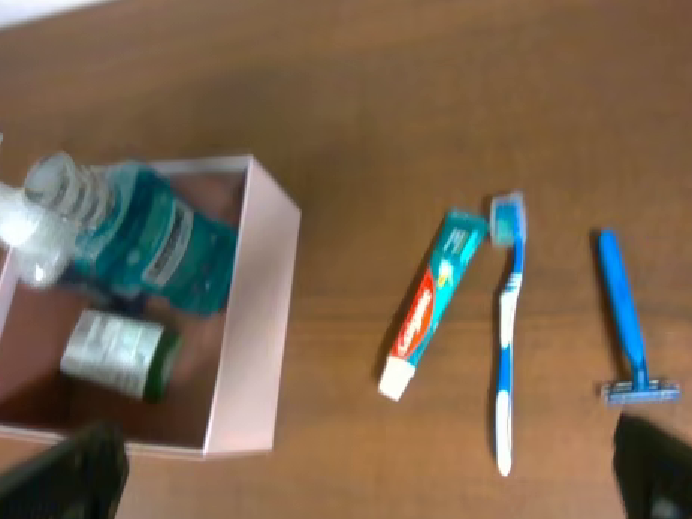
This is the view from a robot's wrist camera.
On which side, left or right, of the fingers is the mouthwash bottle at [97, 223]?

left

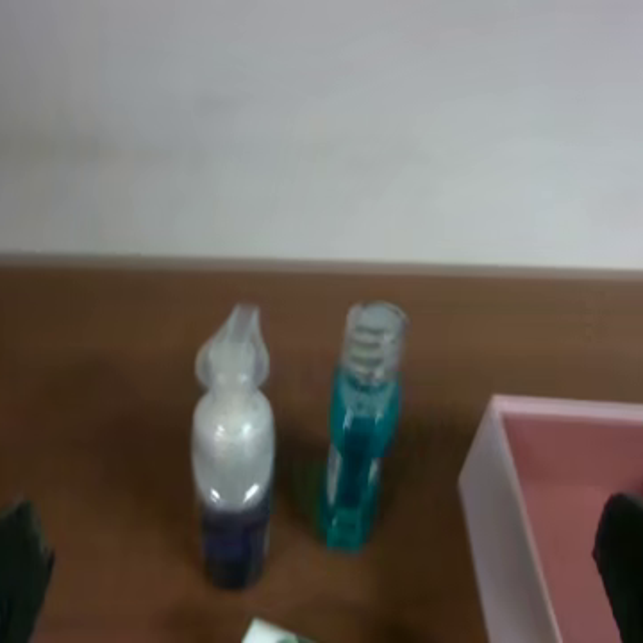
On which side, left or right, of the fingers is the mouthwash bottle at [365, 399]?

right

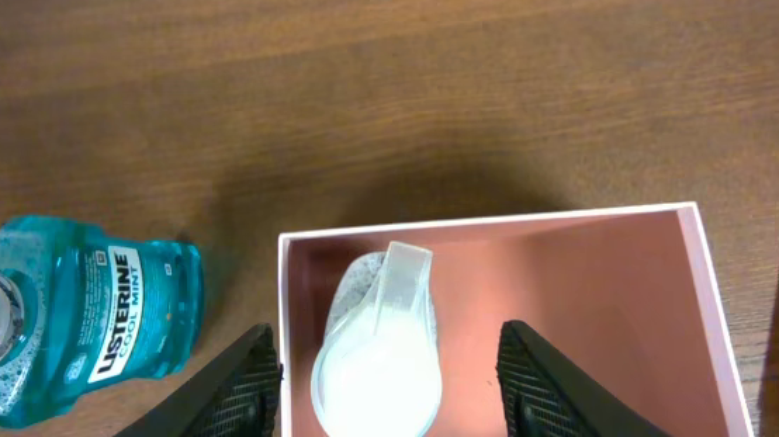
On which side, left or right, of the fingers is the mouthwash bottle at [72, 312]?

left

